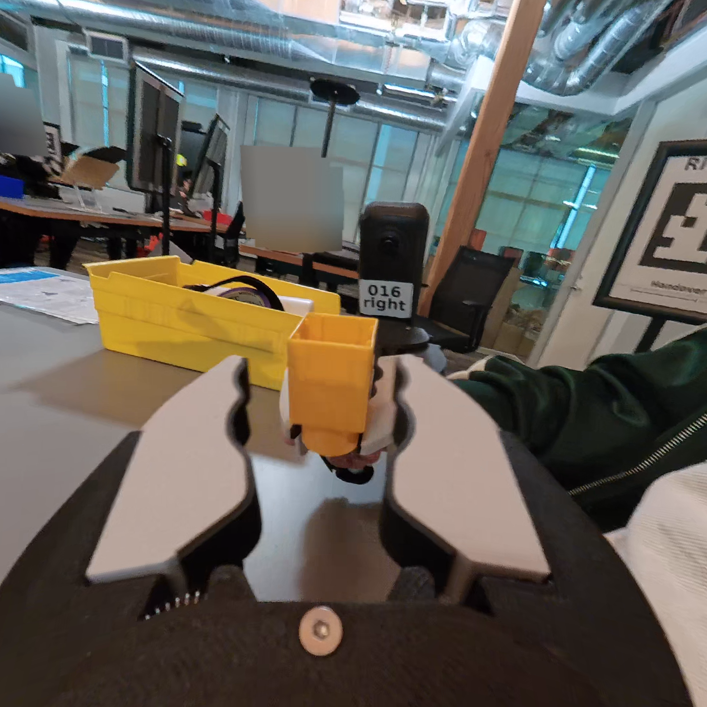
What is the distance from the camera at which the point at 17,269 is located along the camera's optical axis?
67.2 cm

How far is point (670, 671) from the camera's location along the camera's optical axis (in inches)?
1.93

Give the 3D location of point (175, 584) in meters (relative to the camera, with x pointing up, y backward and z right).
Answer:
(-0.040, -0.057, -0.031)

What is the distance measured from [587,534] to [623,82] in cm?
498.2

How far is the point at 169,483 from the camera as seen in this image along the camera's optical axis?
0.072m

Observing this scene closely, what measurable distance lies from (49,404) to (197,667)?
1.207 ft

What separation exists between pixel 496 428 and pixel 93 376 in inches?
16.60

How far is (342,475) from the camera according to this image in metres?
0.289

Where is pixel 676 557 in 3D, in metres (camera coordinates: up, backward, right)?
(-0.120, -0.215, 0.186)

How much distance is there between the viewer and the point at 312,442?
0.511 ft

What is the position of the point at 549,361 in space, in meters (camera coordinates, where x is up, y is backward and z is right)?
(-0.112, -3.702, 1.886)

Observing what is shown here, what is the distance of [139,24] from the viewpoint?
15.430ft

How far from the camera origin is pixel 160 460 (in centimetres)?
7.7

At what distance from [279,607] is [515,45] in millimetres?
3272

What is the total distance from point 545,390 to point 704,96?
3.693 meters

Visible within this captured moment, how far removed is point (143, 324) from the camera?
0.419 metres

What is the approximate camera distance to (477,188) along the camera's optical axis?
8.949ft
